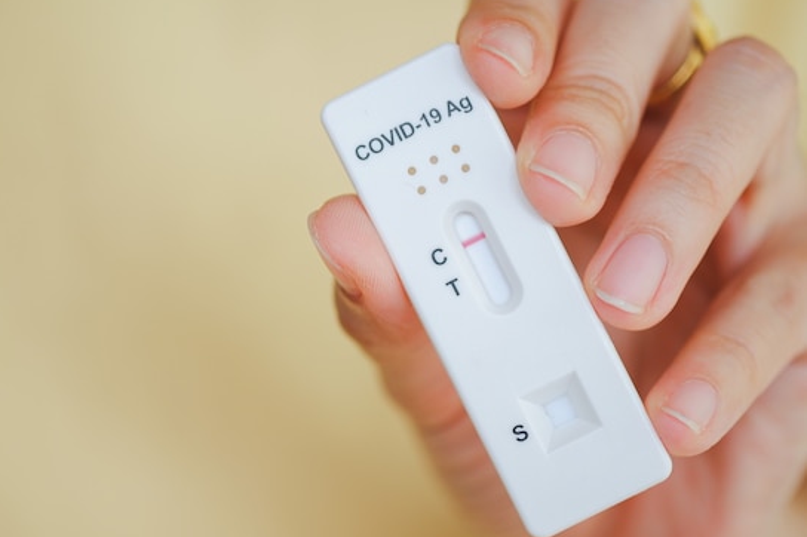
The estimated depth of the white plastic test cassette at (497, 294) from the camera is 22 cm.
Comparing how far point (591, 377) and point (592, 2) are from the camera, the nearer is point (591, 377).
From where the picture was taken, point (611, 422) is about 22 cm away.
